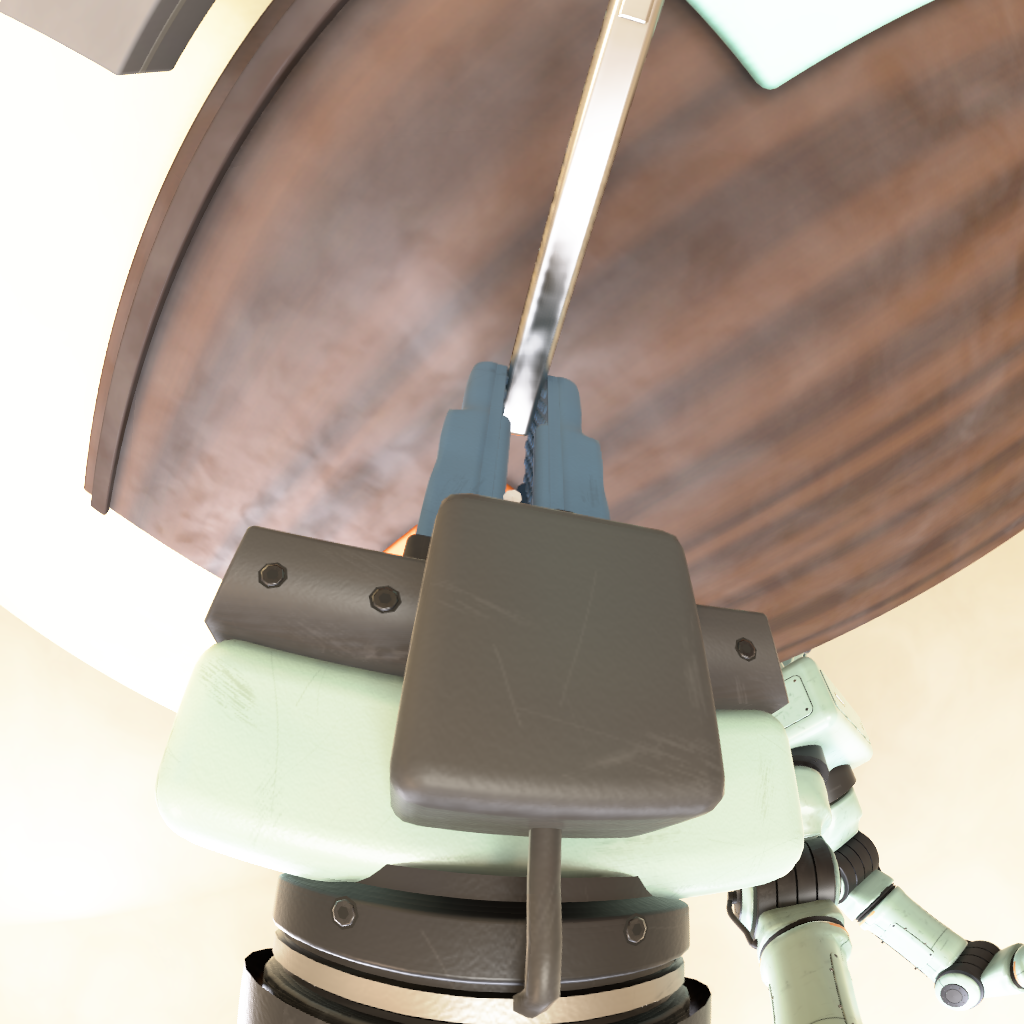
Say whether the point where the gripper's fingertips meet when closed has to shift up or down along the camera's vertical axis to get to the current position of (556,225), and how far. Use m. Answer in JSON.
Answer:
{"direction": "up", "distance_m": 0.038}

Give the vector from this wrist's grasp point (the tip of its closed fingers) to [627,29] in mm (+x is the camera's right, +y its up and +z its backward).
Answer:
(24, 75, 86)

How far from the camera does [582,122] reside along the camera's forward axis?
88 mm

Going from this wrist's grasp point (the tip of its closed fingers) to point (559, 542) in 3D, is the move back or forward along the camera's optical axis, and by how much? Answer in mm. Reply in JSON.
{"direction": "back", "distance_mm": 100}

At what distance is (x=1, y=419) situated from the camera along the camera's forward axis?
270mm

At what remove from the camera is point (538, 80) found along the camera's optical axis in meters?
0.113

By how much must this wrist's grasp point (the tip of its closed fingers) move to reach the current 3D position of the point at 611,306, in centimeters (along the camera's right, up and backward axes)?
(3.6, 4.4, -1.7)

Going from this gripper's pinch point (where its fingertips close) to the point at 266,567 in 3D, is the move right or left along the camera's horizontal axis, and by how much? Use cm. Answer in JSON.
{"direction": "left", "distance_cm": 3.9}

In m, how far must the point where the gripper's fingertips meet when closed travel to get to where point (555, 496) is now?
0.057

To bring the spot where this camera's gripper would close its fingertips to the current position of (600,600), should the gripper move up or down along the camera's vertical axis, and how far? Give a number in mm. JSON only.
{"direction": "down", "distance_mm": 44}

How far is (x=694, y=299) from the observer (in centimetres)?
16.6

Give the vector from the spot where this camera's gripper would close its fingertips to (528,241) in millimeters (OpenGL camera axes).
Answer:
(4, 62, -1)

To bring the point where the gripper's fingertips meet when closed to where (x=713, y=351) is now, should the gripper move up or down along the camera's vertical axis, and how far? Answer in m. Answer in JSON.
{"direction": "up", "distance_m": 0.032}

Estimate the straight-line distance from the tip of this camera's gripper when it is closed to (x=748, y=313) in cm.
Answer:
10.3

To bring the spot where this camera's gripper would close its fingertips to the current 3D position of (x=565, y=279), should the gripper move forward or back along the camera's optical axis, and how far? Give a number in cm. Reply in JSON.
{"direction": "back", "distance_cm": 3.6}

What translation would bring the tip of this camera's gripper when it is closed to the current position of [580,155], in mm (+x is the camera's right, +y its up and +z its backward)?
(15, 51, 61)

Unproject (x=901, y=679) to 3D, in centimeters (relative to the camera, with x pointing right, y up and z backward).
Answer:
(109.9, -47.3, -100.8)

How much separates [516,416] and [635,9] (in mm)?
123
